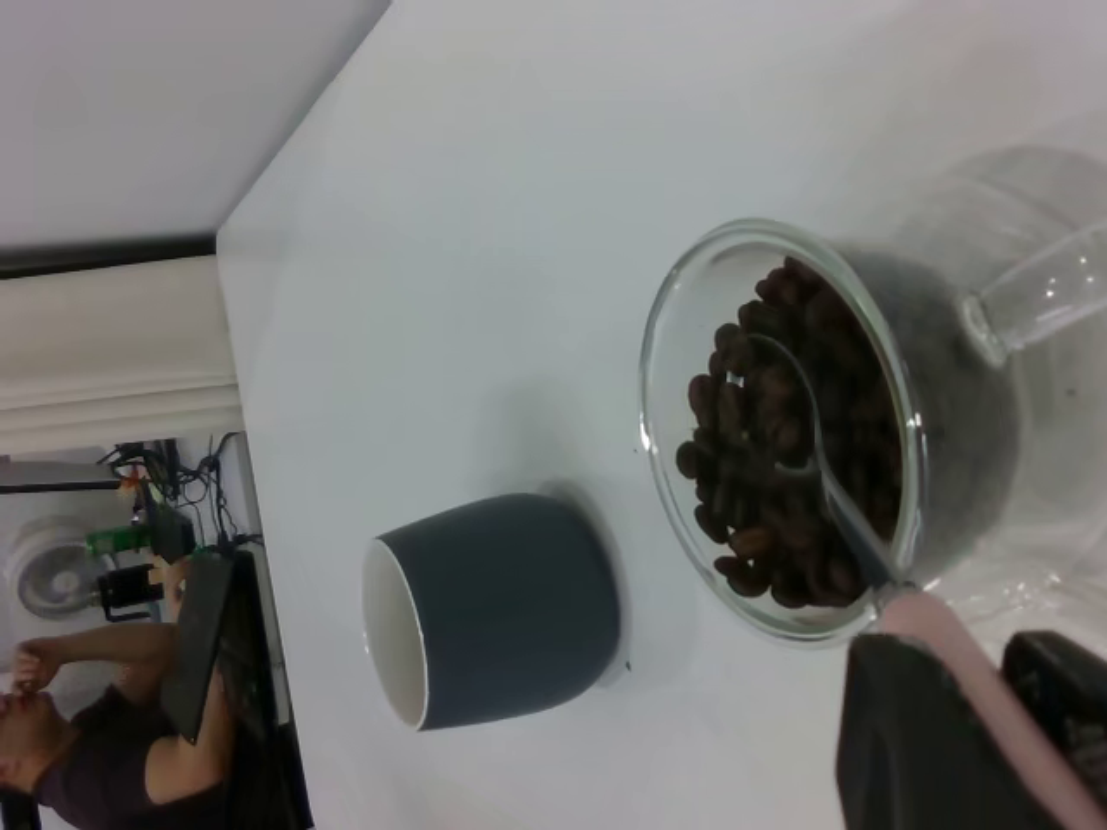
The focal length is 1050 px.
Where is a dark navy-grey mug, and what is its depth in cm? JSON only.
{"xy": [490, 600], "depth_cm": 40.6}
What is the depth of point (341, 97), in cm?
63.6
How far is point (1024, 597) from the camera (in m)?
0.264
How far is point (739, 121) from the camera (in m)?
0.327
